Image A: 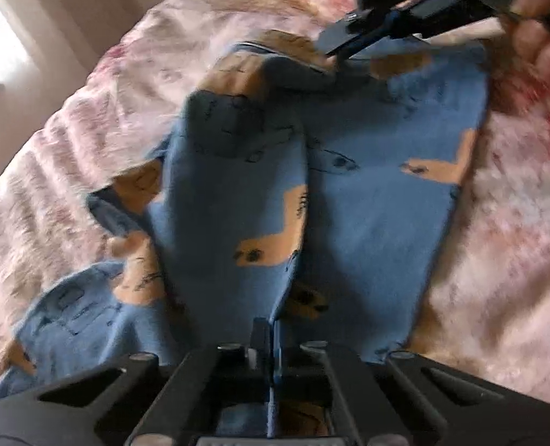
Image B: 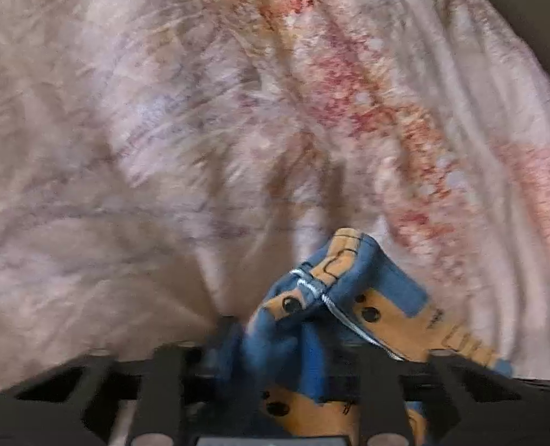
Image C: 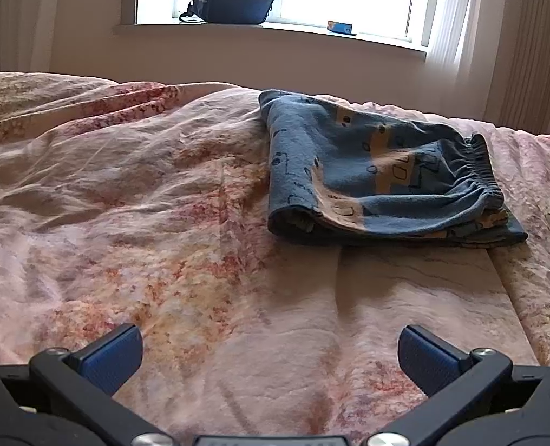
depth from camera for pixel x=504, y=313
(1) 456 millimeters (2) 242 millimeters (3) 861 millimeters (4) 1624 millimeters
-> (2) 242 millimeters
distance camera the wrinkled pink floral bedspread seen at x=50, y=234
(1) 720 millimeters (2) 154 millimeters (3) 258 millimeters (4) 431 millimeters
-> (3) 258 millimeters
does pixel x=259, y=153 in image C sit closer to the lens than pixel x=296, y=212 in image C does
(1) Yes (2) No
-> (2) No
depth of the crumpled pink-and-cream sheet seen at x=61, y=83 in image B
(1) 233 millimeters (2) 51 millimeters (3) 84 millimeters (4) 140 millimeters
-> (4) 140 millimeters
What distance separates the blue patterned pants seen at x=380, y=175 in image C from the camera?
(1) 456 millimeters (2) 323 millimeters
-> (2) 323 millimeters
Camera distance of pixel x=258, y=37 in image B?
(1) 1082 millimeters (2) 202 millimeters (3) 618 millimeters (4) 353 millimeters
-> (2) 202 millimeters
